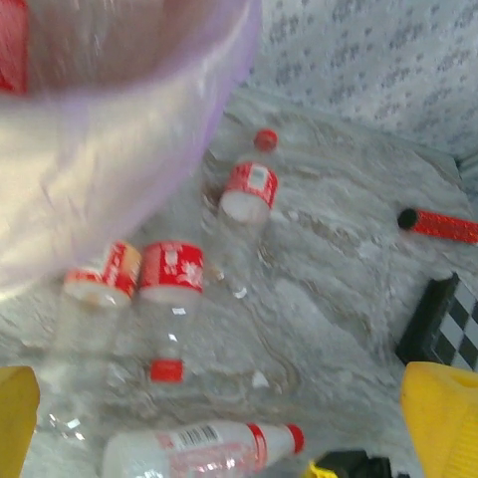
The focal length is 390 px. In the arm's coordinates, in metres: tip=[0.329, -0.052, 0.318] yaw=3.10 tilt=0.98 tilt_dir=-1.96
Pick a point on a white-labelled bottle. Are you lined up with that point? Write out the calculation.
White-labelled bottle: at (214, 448)
Where the gripper would land if lowered straight down: (57, 415)
Gap right in the picture ≈ 0.126 m
Gap up in the picture ≈ -0.025 m
Picture right, in the arm's axes = (cos(yaw), sin(yaw)) = (cos(3.10), sin(3.10)) = (-0.999, 0.042)
Picture up, in the arm's axes = (-sin(yaw), cos(yaw)) = (-0.042, -0.999)
Move = gap right × picture right + gap up × picture up = 0.126 × (-0.999, 0.042) + (-0.025) × (-0.042, -0.999) = (-0.125, 0.030) m
New position = tip + move = (0.329, -0.052) + (-0.125, 0.030) = (0.204, -0.022) m
Length of the move = √((-0.125)² + 0.030²) = 0.129 m
Lined up (within 0.02 m)? 0.129 ≥ 0.02, so no
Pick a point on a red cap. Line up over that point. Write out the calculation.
Red cap: at (163, 370)
Where the gripper would land if lowered straight down: (57, 415)
Gap right in the picture ≈ 0.080 m
Gap up in the picture ≈ 0.037 m
Picture right, in the arm's axes = (cos(yaw), sin(yaw)) = (cos(3.10), sin(3.10)) = (-0.999, 0.042)
Picture up, in the arm's axes = (-sin(yaw), cos(yaw)) = (-0.042, -0.999)
Move = gap right × picture right + gap up × picture up = 0.080 × (-0.999, 0.042) + 0.037 × (-0.042, -0.999) = (-0.081, -0.034) m
New position = tip + move = (0.329, -0.052) + (-0.081, -0.034) = (0.248, -0.086) m
Length of the move = √((-0.081)² + (-0.034)²) = 0.088 m
Lined up already (within 0.02 m)? 0.088 ≥ 0.02, so no
